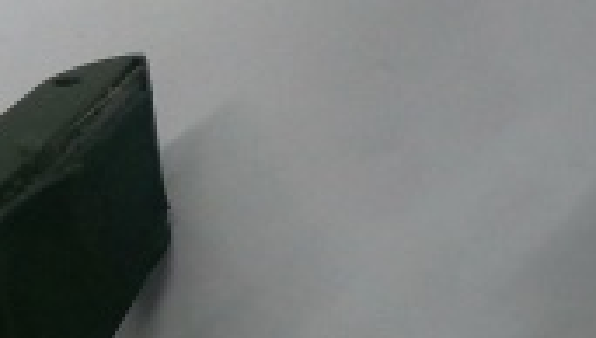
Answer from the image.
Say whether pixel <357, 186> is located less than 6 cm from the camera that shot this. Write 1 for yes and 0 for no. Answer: 0
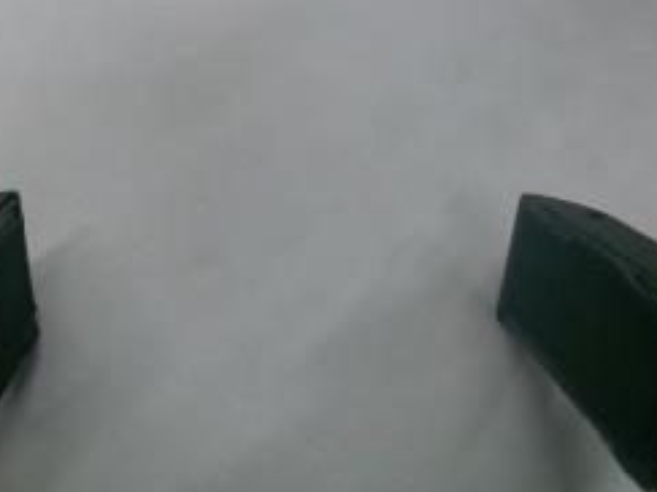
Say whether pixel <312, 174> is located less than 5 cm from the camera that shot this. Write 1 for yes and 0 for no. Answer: 0
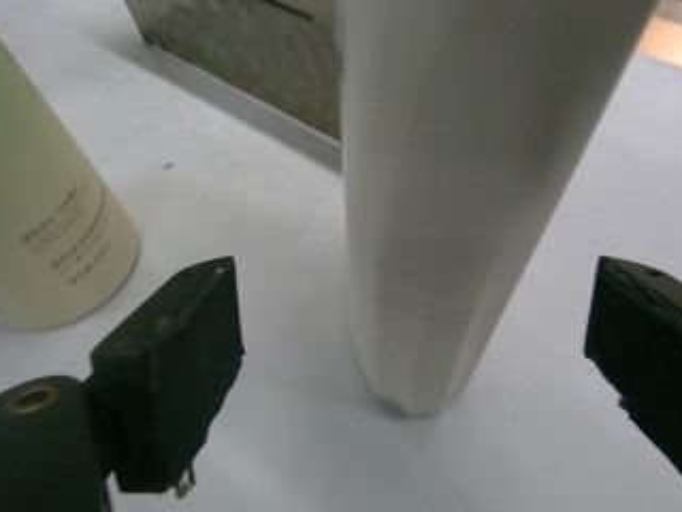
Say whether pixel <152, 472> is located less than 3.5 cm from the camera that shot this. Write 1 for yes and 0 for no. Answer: 0
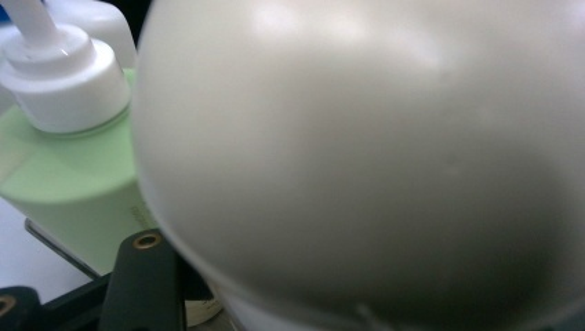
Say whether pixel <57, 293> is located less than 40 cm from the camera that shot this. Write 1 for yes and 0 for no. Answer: 1
